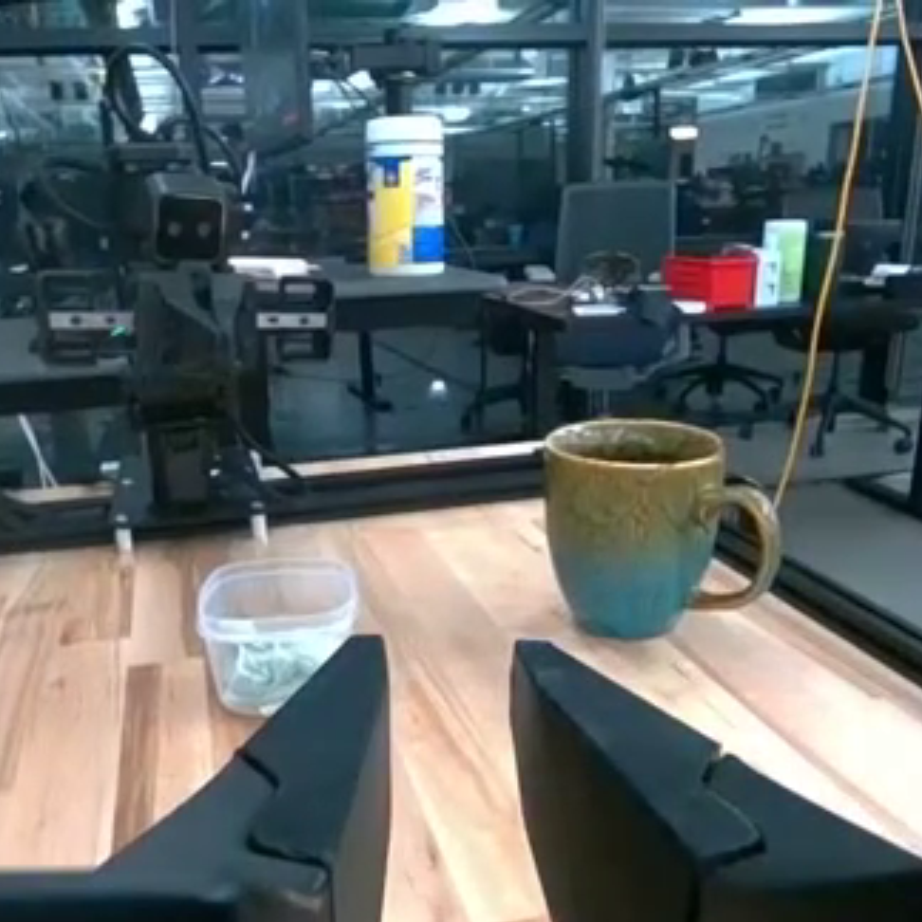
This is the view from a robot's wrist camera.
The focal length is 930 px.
Prompt: Is the mug sitting left or right of the fingertips?
[A] left
[B] right
Response: B

Prompt: Determine if the end effector, advanced 30 in along its pointing direction, would still be short of the mug.
[A] Yes
[B] No
Response: B

